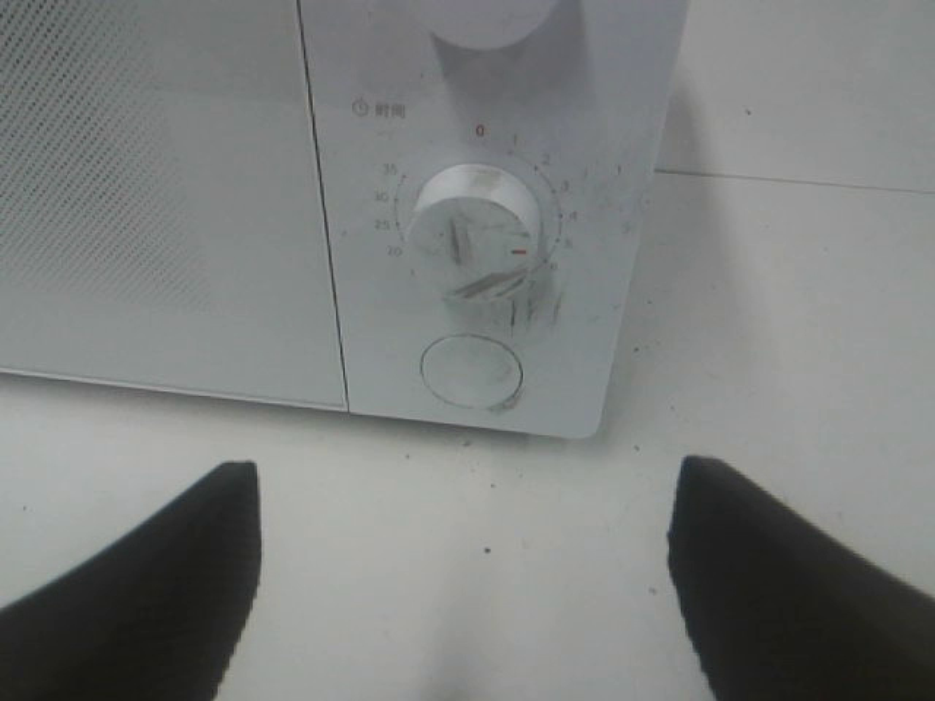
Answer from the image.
Query: What direction should the gripper shift laterally to get farther from the microwave located at (342, 205)?
Result: right
Query: Is the offset between the knob located at (475, 247) and the gripper's pointing line larger than 1 centimeter? Yes or no?
Result: yes
Query: Which way in the image should the gripper move, vertically, to close in on the microwave located at (342, 205)? Reply with up or down.
Result: up
